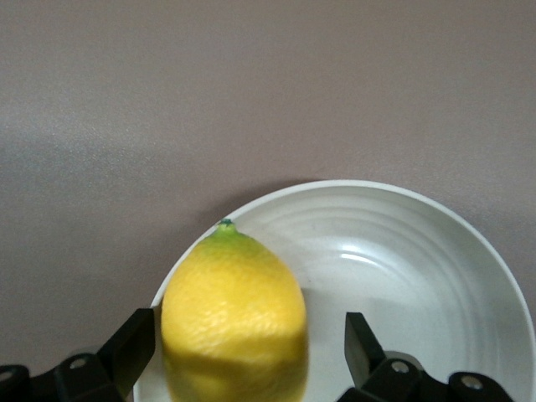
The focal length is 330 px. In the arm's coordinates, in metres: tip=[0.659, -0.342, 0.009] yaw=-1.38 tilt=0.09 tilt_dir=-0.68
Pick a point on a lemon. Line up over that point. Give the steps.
Lemon: at (235, 322)
Spot straight below the gripper: (250, 327)
Error right in the picture ≈ -0.005 m
Error up in the picture ≈ 0.023 m
Picture right, in the arm's axes = (cos(yaw), sin(yaw)) = (cos(-1.38), sin(-1.38)) = (0.190, -0.982)
Picture up, in the arm's axes = (-sin(yaw), cos(yaw)) = (0.982, 0.190)
Move = error right × picture right + error up × picture up = -0.005 × (0.190, -0.982) + 0.023 × (0.982, 0.190) = (0.022, 0.009) m
New position = tip + move = (0.659, -0.342) + (0.022, 0.009) = (0.681, -0.333) m
Distance to move = √(0.022² + 0.009²) = 0.024 m
Lined up to begin with (within 0.02 m)? 0.024 ≥ 0.02, so no
